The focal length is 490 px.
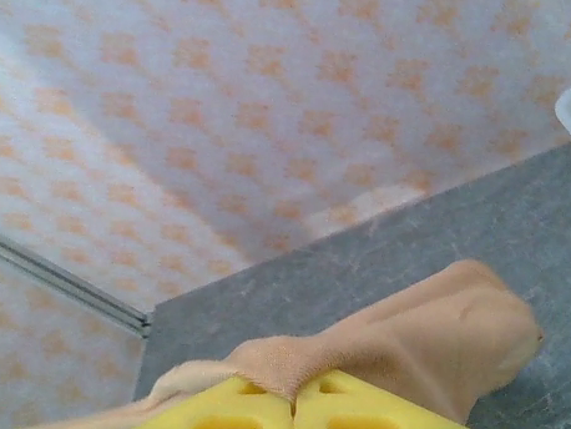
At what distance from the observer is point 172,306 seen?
3.455 feet

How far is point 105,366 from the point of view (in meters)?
1.035

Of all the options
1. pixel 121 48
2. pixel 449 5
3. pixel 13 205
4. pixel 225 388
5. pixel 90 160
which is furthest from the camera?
pixel 13 205

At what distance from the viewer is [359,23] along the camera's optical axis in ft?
1.910

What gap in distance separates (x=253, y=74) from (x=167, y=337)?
0.600 meters

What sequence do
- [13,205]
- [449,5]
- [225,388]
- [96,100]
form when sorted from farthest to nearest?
[13,205] > [96,100] > [449,5] > [225,388]

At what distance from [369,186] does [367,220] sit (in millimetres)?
80

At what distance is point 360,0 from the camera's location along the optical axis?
1.840ft

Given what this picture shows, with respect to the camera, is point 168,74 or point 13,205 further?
point 13,205

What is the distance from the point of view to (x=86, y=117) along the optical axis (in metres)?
0.706

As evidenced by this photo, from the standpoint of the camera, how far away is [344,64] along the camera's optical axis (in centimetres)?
62.5

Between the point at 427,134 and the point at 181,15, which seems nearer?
the point at 181,15

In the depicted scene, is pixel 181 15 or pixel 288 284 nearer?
pixel 181 15

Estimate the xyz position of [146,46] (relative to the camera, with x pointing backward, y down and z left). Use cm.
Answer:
(-61.7, -21.3, 17.7)

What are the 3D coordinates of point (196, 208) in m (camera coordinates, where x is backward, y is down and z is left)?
(-0.848, -0.010, 0.154)

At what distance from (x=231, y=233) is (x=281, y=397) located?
2.705ft

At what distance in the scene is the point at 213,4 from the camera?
1.877ft

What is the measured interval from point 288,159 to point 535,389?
1.465 ft

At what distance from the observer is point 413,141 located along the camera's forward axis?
716mm

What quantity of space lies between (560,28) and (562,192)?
0.215 m

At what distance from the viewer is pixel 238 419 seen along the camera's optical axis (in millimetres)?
71

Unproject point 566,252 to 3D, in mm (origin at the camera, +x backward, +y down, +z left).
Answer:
(-602, 48, -353)

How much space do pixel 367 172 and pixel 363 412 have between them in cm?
71.3
